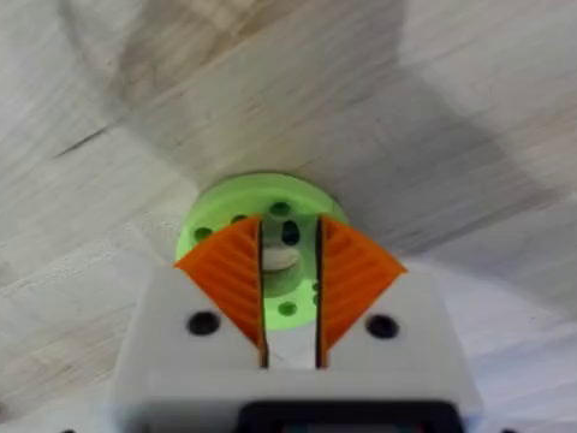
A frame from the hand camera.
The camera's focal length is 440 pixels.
<question>Next: depth of the surface at (x=41, y=309) minus depth of the surface at (x=314, y=148).
Options: 2.6 centimetres | 3.8 centimetres | 5.7 centimetres | 8.5 centimetres</question>
<answer>5.7 centimetres</answer>
<question>the surface at (x=482, y=380) or the surface at (x=271, y=152) nearer to camera
Options: the surface at (x=271, y=152) | the surface at (x=482, y=380)</question>
<answer>the surface at (x=271, y=152)</answer>
<question>Does the surface at (x=146, y=99) lie beyond 30 centimetres of the camera?
Options: No | Yes</question>
<answer>No</answer>
<question>hey which is further back, the surface at (x=536, y=380) or the surface at (x=97, y=112)
Options: the surface at (x=536, y=380) | the surface at (x=97, y=112)</question>
<answer>the surface at (x=536, y=380)</answer>
